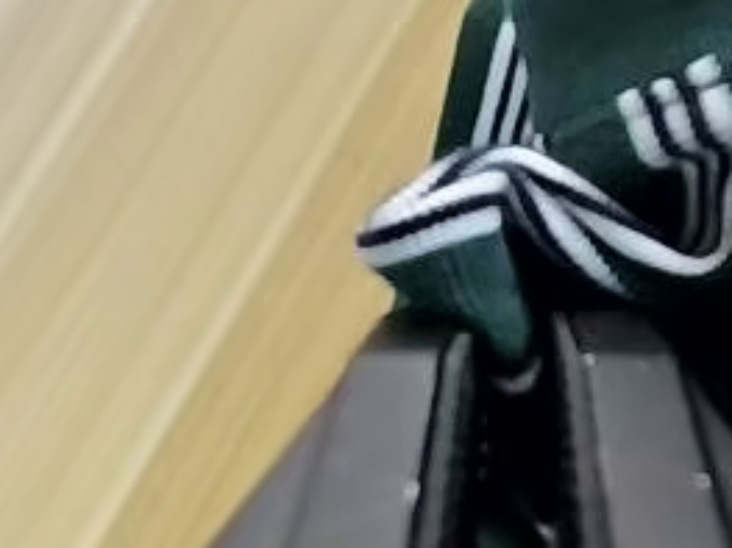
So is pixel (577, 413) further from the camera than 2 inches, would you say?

Yes.

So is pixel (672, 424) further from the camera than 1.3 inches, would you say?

Yes.

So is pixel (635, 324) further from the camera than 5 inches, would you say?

No.

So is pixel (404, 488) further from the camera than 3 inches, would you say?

No.

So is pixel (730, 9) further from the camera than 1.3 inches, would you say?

Yes.

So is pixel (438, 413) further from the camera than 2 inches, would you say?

Yes.

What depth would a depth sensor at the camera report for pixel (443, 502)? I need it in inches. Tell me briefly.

2.5 inches, roughly.

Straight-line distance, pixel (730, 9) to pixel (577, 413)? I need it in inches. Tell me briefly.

Somewhere around 1.7 inches.

